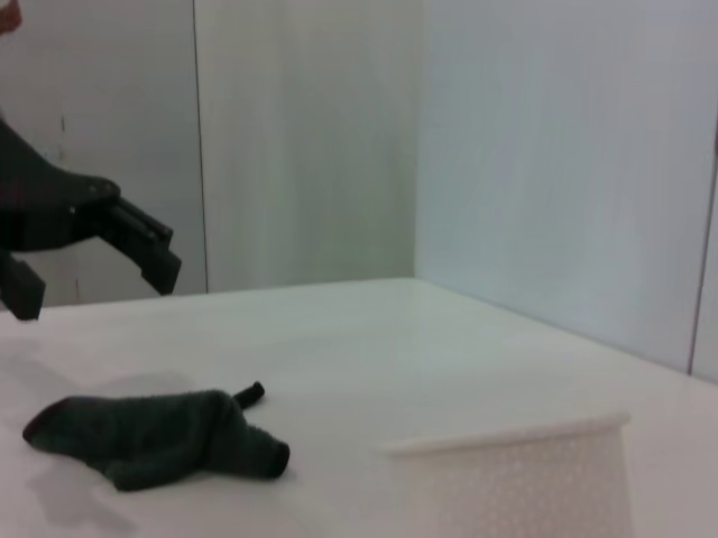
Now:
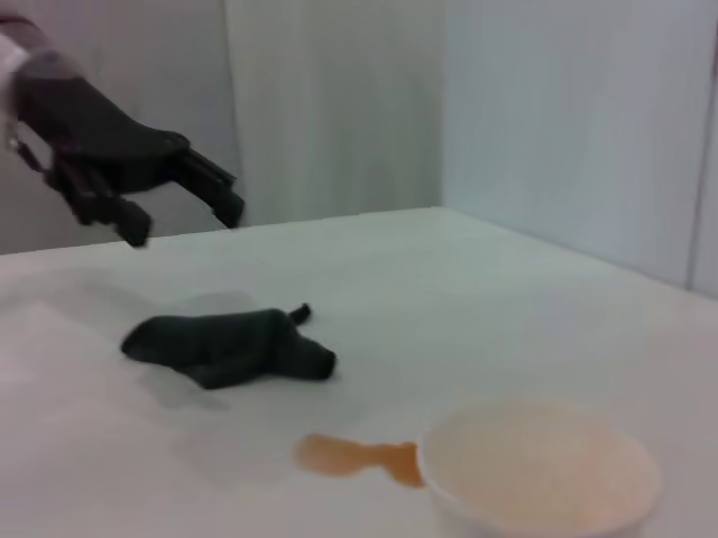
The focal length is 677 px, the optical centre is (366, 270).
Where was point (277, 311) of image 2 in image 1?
[219, 392]
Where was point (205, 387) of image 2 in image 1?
[120, 488]
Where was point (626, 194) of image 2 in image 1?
[615, 267]
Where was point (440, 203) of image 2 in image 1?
[414, 274]
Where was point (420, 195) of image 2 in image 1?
[388, 269]
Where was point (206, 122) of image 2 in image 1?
[168, 192]
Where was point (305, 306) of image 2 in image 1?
[258, 385]
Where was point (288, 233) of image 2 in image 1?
[244, 304]
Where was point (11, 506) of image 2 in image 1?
out of view
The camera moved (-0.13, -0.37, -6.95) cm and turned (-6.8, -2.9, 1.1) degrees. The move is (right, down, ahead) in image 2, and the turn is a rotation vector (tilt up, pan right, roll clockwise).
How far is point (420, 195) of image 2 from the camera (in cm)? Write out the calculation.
In image 1: (388, 269)
Lens distortion: small
With the camera's turn undone = (388, 269) rotated by (6.8, 2.9, -1.1) degrees = (422, 187)
Disparity in y = 187 - 195 = -8 px, too small to triangulate
Depth ≈ 116.8 cm
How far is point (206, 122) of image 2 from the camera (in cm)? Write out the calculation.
In image 1: (168, 192)
Lens distortion: small
With the camera's turn undone = (168, 192) rotated by (6.8, 2.9, -1.1) degrees = (199, 114)
Disparity in y = 114 - 122 = -8 px, too small to triangulate
Depth ≈ 171.5 cm
